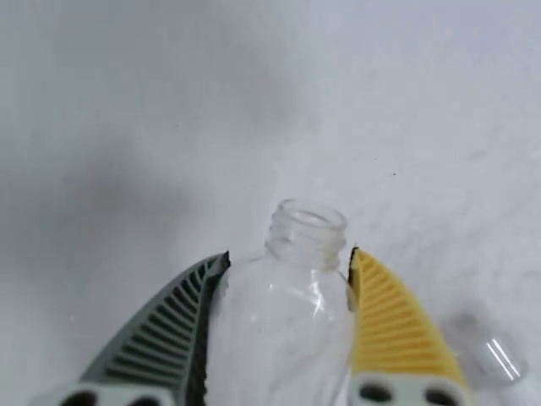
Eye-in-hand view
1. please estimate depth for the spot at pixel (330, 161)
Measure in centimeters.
18.4 centimeters.
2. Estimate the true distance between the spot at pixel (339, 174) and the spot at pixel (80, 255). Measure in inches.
5.2 inches.
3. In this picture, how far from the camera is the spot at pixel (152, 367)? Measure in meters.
0.083 meters.
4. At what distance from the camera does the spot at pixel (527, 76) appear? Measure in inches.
7.2 inches.
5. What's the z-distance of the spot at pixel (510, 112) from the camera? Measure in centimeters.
18.4 centimeters.
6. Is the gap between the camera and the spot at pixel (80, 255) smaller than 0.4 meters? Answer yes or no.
Yes.
